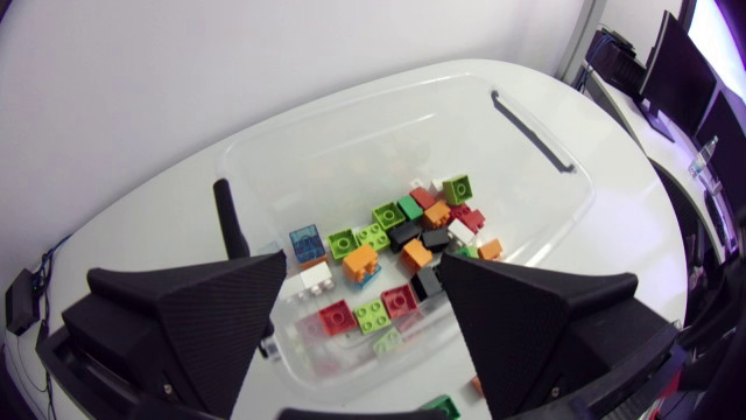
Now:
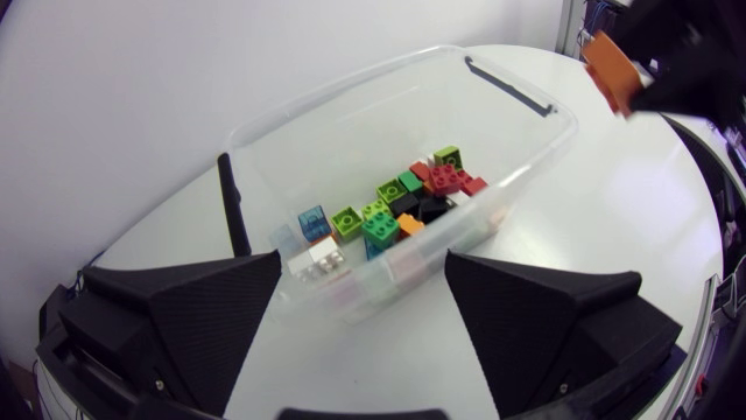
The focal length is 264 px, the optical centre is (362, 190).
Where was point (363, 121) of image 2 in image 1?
[374, 145]
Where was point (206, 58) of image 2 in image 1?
[198, 38]
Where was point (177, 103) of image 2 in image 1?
[160, 84]
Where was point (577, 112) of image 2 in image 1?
[572, 145]
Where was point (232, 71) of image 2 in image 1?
[224, 55]
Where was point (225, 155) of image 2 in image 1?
[223, 181]
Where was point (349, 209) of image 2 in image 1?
[347, 231]
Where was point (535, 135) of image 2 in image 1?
[549, 189]
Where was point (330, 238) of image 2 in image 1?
[323, 263]
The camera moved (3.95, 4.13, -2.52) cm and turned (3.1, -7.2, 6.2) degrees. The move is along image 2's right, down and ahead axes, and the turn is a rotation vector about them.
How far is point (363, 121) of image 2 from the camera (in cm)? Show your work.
Same point in image 1: (374, 145)
Lens distortion: small
With the camera's turn undone = (374, 145) rotated by (-3.1, 7.2, -6.2) degrees = (403, 156)
Parallax in x = 403 − 363 = 40 px
Pixels from centre = 403 − 362 = 41 px
Depth = (focal length × move right − pixels from centre × move ahead) ÷ parallax = (264 × 3.95 − 41 × (-2.52)) ÷ 40 = (1042.8 − (-103.32)) ÷ 40 = 1146.12 ÷ 40 = 28.7 cm
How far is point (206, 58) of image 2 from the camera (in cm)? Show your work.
Same point in image 1: (198, 38)
Lens distortion: too large to triangulate
Depth ≈ 35.9 cm
